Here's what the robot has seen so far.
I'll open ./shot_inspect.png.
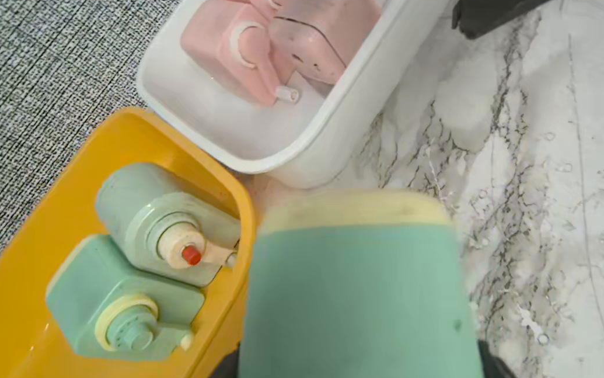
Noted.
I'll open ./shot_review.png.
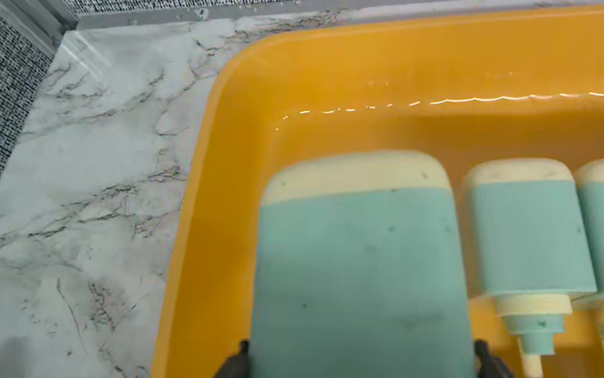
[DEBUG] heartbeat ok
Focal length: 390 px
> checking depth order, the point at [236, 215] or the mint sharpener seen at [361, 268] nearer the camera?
The mint sharpener seen at [361, 268].
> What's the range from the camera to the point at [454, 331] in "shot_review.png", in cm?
About 8.4 cm.
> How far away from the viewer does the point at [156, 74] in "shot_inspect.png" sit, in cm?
About 38.9 cm.
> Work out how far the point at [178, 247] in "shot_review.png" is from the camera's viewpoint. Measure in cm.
About 23.1 cm.
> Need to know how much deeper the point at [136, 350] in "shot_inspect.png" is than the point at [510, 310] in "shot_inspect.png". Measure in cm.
About 7.1 cm.
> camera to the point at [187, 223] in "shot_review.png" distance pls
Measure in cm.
About 23.4 cm.
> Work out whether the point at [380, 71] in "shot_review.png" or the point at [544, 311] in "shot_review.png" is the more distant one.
The point at [380, 71] in "shot_review.png".
